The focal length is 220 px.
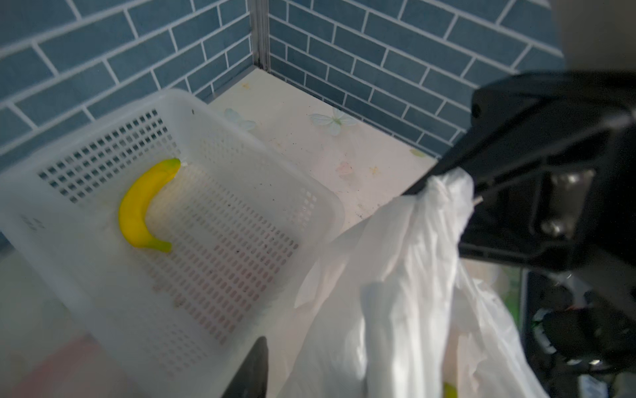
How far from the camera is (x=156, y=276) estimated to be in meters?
0.321

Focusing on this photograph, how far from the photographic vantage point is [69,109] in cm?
32.5

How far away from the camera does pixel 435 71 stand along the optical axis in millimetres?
455

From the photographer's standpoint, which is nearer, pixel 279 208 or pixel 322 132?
pixel 279 208

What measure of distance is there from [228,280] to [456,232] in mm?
318

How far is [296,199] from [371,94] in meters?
0.387

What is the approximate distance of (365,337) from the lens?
0.068 metres

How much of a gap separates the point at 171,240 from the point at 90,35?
0.287m

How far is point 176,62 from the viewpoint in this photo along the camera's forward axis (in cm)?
43.1

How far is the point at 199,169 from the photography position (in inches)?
16.20

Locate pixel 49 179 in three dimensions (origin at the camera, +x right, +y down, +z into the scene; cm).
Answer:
(-32.5, -4.5, 27.8)

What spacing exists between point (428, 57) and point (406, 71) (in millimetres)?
45

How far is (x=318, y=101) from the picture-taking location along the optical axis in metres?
0.561

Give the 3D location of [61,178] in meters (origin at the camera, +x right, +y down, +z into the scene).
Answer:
(-0.321, -0.049, 0.288)

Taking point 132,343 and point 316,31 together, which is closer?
point 132,343

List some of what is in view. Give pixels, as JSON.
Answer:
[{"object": "white basket", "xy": [32, 222]}]

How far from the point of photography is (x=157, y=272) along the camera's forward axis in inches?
12.75

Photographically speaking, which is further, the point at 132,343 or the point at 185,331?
the point at 185,331
